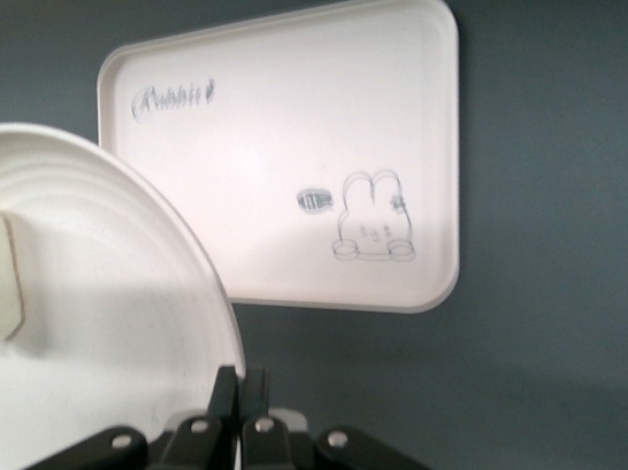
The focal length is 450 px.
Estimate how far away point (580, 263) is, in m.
0.281
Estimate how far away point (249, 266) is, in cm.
36.2
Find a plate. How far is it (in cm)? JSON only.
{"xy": [297, 133], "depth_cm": 34.3}
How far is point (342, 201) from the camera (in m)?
0.333
